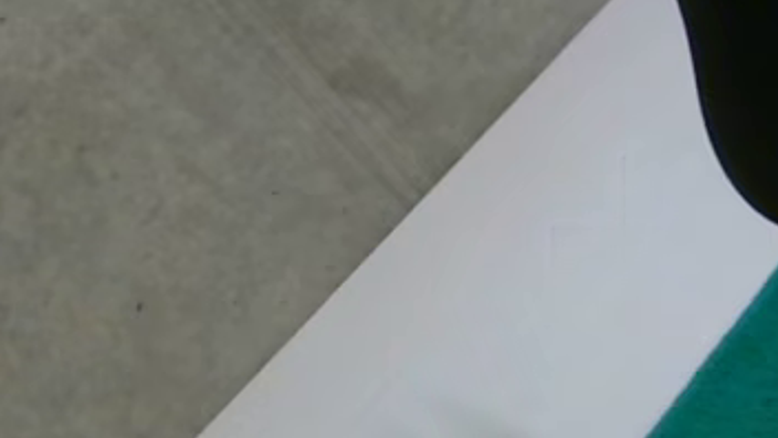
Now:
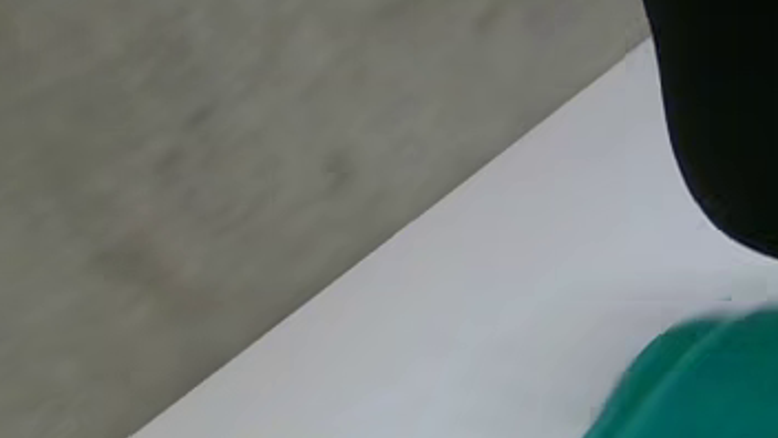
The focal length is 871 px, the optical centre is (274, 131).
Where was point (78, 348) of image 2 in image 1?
[329, 163]
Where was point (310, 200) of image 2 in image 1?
out of view
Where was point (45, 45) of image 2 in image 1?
out of view
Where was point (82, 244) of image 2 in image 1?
[314, 69]
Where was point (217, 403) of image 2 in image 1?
[469, 188]
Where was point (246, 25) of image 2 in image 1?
out of view
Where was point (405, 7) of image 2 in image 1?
out of view
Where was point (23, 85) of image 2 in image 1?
out of view
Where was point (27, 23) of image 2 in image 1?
out of view
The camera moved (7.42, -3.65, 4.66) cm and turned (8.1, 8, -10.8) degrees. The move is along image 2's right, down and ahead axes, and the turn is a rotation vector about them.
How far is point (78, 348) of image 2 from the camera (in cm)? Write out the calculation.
Same point in image 1: (329, 163)
Lens distortion: small
With the camera's turn undone = (329, 163) rotated by (-8.1, -8, 10.8) degrees = (189, 286)
Disparity in x = 189 - 78 = 111 px
Pixels from centre = 189 - 274 = -85 px
Depth = (focal length * move right - pixels from centre * move ahead) / disparity = (871 * 7.42 - (-85) * 4.66) / 111 = (6462.82 - (-396.1)) / 111 = 6858.92 / 111 = 61.8 cm
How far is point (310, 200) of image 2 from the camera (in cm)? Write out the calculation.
Same point in image 1: out of view, so can't triangulate
Estimated depth ≈ 69.3 cm
